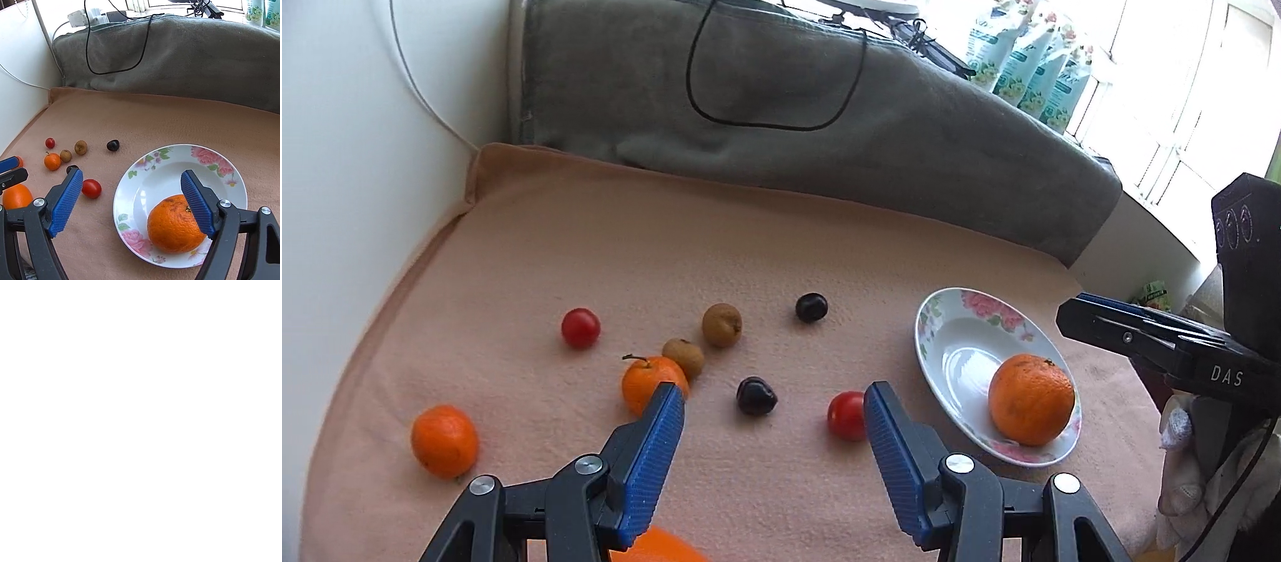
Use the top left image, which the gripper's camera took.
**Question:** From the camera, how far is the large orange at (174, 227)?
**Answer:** Roughly 14 centimetres.

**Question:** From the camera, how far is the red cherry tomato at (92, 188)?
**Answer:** Roughly 23 centimetres.

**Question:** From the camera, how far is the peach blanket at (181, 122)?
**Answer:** Roughly 32 centimetres.

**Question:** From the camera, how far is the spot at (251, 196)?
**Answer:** Roughly 19 centimetres.

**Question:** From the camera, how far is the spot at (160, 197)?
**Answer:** Roughly 22 centimetres.

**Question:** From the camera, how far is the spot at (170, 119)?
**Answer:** Roughly 33 centimetres.

